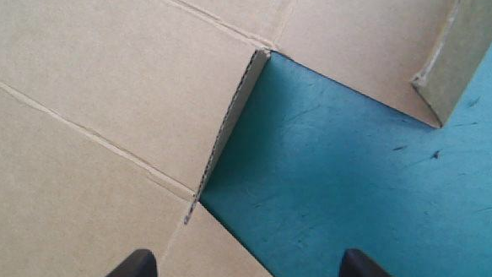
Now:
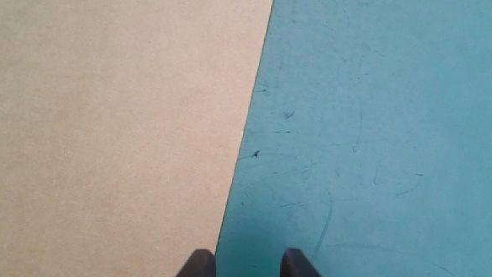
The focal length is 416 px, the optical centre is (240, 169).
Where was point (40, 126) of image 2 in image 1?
[197, 156]
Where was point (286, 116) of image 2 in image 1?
[469, 105]
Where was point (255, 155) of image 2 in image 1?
[434, 157]
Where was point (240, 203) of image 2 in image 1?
[423, 212]
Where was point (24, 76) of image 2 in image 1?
[172, 107]
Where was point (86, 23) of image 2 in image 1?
[221, 37]
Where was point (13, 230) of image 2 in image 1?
[193, 259]
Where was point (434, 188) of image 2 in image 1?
out of view
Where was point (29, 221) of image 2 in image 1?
[206, 250]
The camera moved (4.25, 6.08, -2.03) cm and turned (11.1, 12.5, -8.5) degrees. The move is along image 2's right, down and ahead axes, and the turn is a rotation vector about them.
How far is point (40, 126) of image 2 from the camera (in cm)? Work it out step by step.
In image 1: (197, 156)
Lens distortion: small
Without the rotation = (197, 156) rotated by (-11.1, -12.5, 8.5) degrees = (97, 225)
Shift in y = 225 − 126 = 99 px
Pixels from centre = 225 − 169 = 56 px
Depth = (focal length × move down − pixels from centre × move ahead) / shift = (416 × 6.08 − 56 × (-2.03)) / 99 = (2529.28 − (-113.68)) / 99 = 2642.96 / 99 = 26.7 cm
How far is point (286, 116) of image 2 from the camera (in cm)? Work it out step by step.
In image 1: (469, 105)
Lens distortion: small
Without the rotation = (469, 105) rotated by (-11.1, -12.5, 8.5) degrees = (362, 213)
Shift in y = 213 − 116 = 97 px
Pixels from centre = 213 − 169 = 44 px
Depth = (focal length × move down − pixels from centre × move ahead) / shift = (416 × 6.08 − 44 × (-2.03)) / 97 = (2529.28 − (-89.32)) / 97 = 2618.6 / 97 = 27.0 cm
